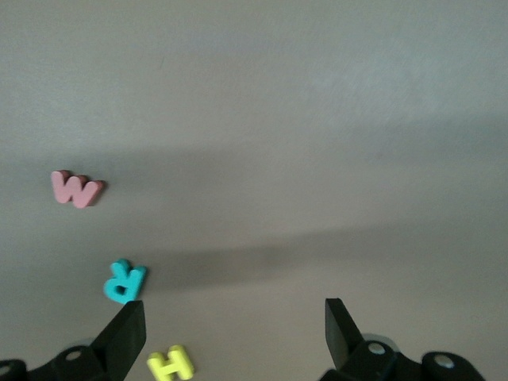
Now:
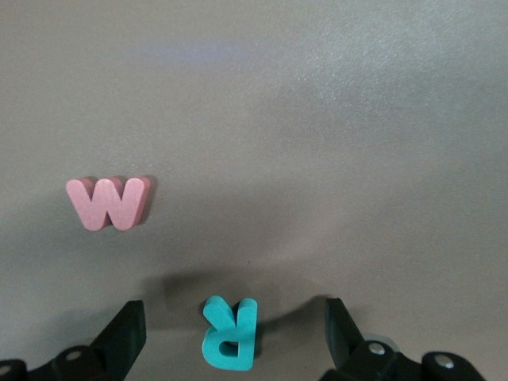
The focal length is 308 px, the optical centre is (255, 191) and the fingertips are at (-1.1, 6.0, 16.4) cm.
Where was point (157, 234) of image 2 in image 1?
[98, 215]
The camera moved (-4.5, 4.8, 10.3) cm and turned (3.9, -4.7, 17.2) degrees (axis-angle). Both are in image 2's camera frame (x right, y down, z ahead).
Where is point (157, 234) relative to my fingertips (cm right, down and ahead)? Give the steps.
Same point in image 1: (98, 215)
Lens distortion: small
Corrected for the turn = (98, 215) rotated by (-3.9, 4.7, -17.2) degrees = (143, 275)
Disparity in y = 275 − 234 = 41 px
Pixels from centre = 275 − 191 = 84 px
Depth = (focal length × move down − pixels from centre × move ahead) / disparity = (308 × 4.8 − 84 × 10.3) / 41 = (1478.4 − 865.2) / 41 = 613.2 / 41 = 15.0 cm
Right of the camera = (x − centre x) × depth / focal length = (157 − 255) × 15.0 / 308 = -4.8 cm
Down from the camera = (y − centre y) × depth / focal length = (234 − 191) × 15.0 / 308 = 2.1 cm
Offset = (right, down, depth) − fingertips = (-4.8, 2.1, 15.0) − (-1.1, 6.0, 16.4) = (-3.7, -3.9, -1.4) cm
Between the fingers? no
